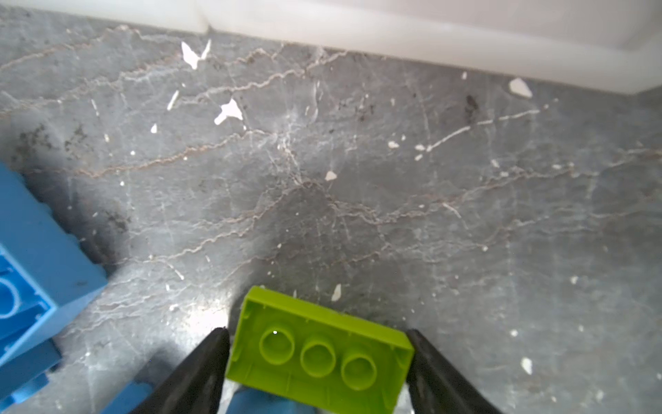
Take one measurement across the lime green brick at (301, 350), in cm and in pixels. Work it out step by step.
Real size ≈ 6.3 cm
Edge pixels: (236, 331), (403, 382)
Size in the image = sqrt((403 - 236)^2 + (382 - 331)^2) = 175 px
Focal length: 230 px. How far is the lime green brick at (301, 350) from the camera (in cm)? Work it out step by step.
Depth = focal length * real size / size in the image = 230 * 6.3 / 175 = 8.3 cm
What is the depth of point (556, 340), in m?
0.096
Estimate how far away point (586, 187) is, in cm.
9.0
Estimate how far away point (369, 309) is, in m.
0.097
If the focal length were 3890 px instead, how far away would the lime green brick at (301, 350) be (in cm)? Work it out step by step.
Depth = focal length * real size / size in the image = 3890 * 6.3 / 175 = 140.0 cm
